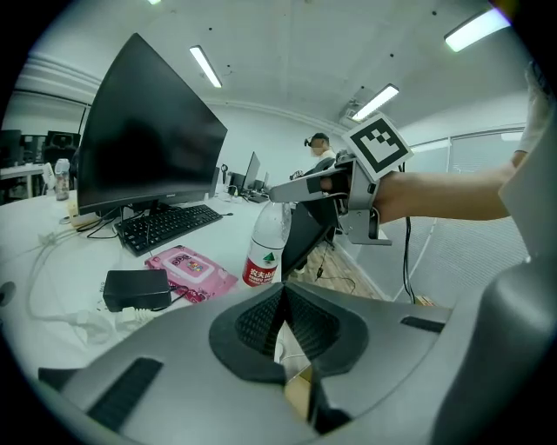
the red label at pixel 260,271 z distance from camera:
0.7 ft
